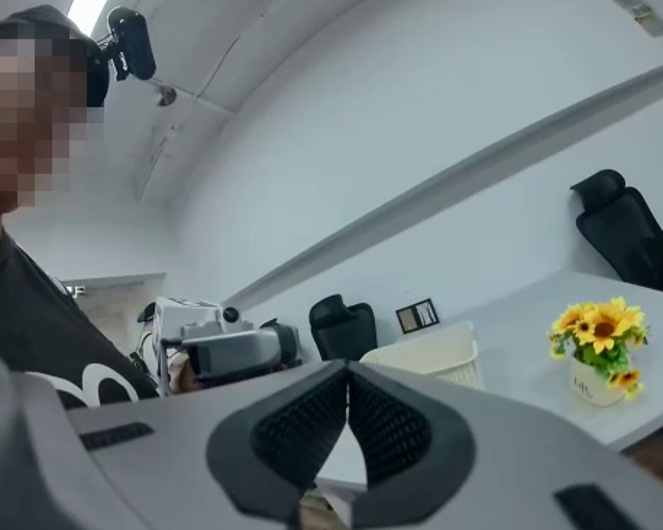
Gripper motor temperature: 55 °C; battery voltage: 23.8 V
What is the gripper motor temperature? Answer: The gripper motor temperature is 55 °C.
Please determine how far apart the basket located at <427, 356> and pixel <445, 293> are. Tell me briefly. Answer: Close to 0.61 m.
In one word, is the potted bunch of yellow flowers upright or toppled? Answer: Upright
Of the basket located at <427, 356> and pixel <245, 217>, which lies nearer to the camera? Tell me briefly. Answer: The basket located at <427, 356>, it seems.
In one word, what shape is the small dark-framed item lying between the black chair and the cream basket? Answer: Rectangular
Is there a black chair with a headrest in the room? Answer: Yes, there is a black chair with a headrest.
At what distance from the camera does pixel <445, 293> appear? Tell me briefly. Answer: The depth is 1.11 m.
